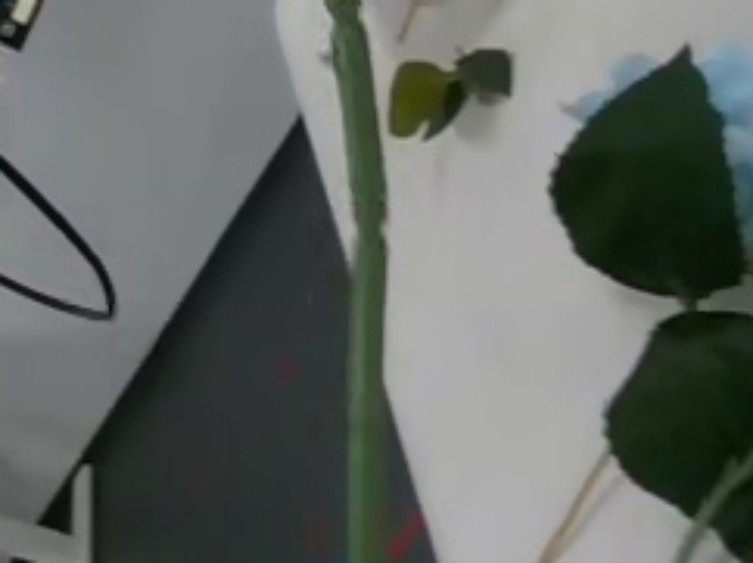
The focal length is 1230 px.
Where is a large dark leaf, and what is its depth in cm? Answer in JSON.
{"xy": [654, 185], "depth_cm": 45.3}
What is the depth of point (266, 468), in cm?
251.4
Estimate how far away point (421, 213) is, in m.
0.772
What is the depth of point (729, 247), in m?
0.439
